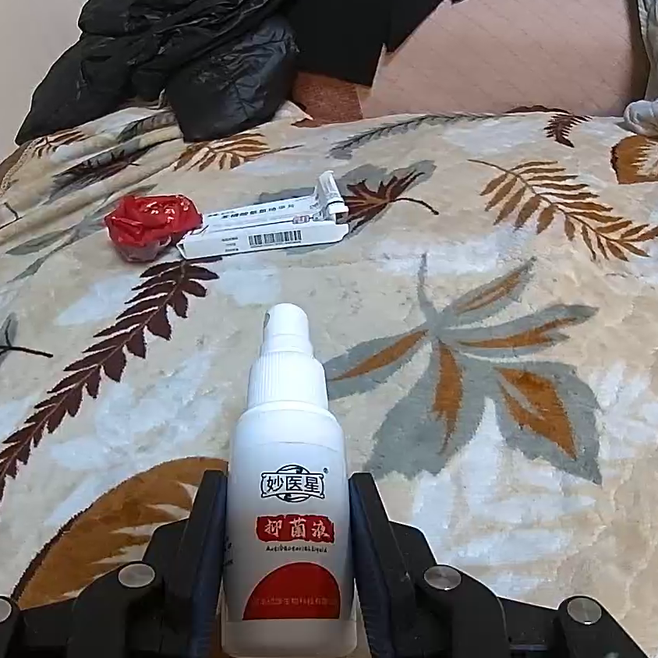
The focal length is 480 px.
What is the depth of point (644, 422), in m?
0.17
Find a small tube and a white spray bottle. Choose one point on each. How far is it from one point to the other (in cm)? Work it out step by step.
Small tube: at (269, 228), depth ≈ 32.6 cm
White spray bottle: at (290, 509), depth ≈ 9.7 cm
Difference in the image plane ≈ 12.4 cm
Depth difference = 32.6 - 9.7 = 22.9 cm
Distance = sqrt(difference in the image plane^2 + depth difference^2) = sqrt(12.4^2 + 22.9^2) = 26.0 cm
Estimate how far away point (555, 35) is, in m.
0.42
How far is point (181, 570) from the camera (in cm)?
7.9
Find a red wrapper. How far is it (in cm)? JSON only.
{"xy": [148, 221], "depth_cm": 32.7}
